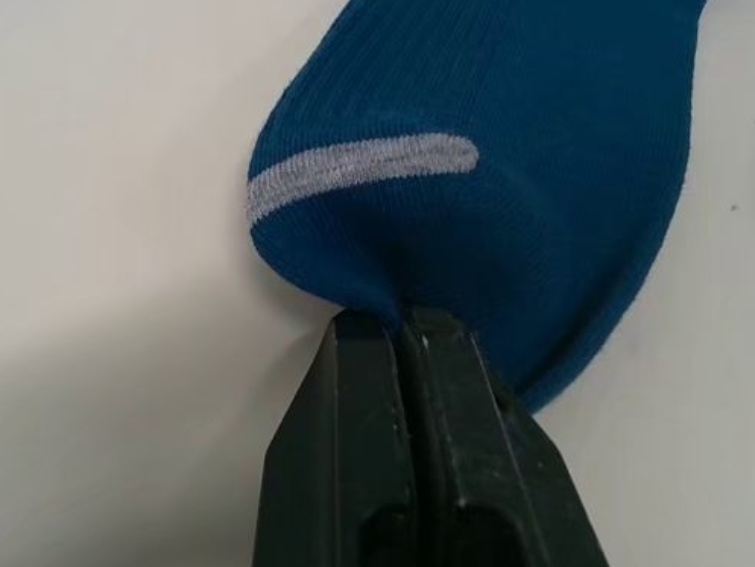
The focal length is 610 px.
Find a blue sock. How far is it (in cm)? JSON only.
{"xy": [471, 157], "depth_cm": 9.8}
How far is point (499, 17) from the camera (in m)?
0.13
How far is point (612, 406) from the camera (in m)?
0.10
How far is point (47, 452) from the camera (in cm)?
8.7
